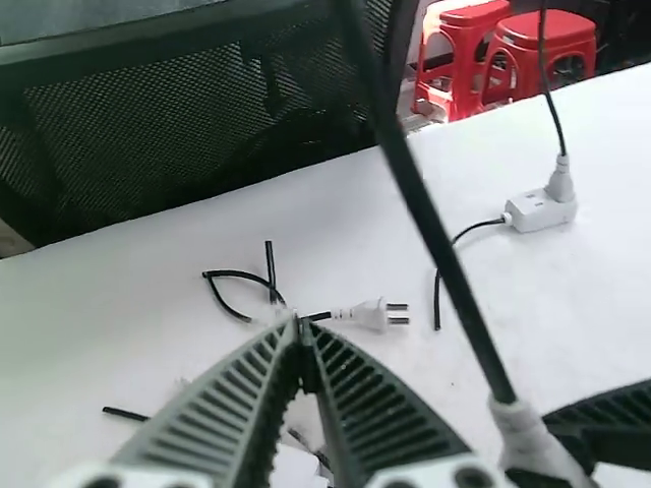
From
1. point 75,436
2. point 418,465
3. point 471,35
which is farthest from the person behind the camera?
point 471,35

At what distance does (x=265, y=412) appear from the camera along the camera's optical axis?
0.098 m

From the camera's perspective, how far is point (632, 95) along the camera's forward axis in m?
0.418

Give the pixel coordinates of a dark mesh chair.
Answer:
(153,122)

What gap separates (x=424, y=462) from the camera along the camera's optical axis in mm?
84

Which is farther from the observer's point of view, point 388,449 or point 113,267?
point 113,267

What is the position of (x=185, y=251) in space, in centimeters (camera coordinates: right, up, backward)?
(-9.6, -0.9, -33.9)

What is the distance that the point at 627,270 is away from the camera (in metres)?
0.287

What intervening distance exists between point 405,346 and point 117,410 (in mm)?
167

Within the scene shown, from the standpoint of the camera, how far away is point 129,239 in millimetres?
354

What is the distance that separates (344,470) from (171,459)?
0.105ft

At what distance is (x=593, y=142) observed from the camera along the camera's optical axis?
0.377m

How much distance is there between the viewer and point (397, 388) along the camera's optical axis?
104 millimetres

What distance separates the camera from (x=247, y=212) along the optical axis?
35.9 centimetres

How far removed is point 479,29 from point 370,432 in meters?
1.308

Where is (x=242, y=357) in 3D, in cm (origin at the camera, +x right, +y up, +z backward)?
(-1.8, -2.9, -11.3)

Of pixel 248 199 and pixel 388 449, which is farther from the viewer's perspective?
pixel 248 199
